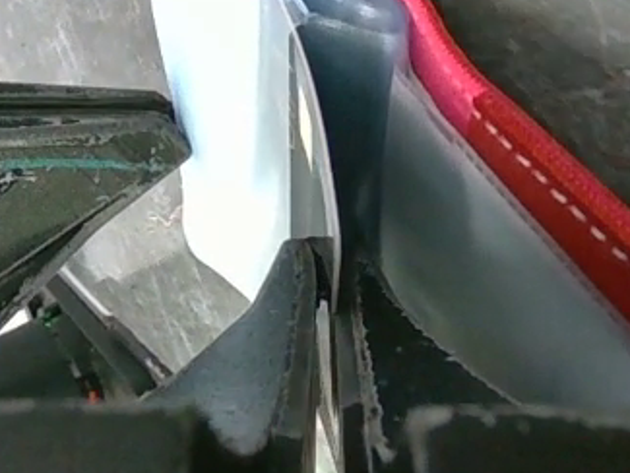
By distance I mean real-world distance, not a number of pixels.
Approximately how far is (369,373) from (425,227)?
0.123 ft

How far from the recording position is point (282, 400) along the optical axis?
8.1cm

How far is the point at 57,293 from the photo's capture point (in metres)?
0.451

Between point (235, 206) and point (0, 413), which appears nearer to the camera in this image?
point (0, 413)

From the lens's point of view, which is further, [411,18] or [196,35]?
[196,35]

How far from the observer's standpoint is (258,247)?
179 mm

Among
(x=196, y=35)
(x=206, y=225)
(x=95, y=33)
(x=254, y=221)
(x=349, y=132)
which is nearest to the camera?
(x=349, y=132)

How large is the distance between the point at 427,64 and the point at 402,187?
0.062 ft

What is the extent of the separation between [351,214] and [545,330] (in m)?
0.039

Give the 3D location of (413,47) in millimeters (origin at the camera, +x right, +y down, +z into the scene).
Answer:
(14, -27, 116)

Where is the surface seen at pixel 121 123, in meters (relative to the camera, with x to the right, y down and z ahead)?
(-0.041, -0.024, 0.177)

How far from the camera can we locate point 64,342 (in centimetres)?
43.0

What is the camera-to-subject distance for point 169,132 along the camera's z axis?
0.181 metres

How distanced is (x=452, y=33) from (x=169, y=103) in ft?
0.285

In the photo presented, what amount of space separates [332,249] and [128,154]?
67mm

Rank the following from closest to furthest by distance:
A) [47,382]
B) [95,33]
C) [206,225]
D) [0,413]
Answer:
[0,413] < [206,225] < [95,33] < [47,382]

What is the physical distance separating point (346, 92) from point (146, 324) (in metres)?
0.241

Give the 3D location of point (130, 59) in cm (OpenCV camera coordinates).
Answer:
(-5.2, -5.0, 23.4)

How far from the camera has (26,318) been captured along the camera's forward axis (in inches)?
17.70

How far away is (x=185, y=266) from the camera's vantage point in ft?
0.882

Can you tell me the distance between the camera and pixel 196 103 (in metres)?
0.171

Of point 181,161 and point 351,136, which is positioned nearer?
point 351,136

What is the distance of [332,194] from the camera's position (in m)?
0.129
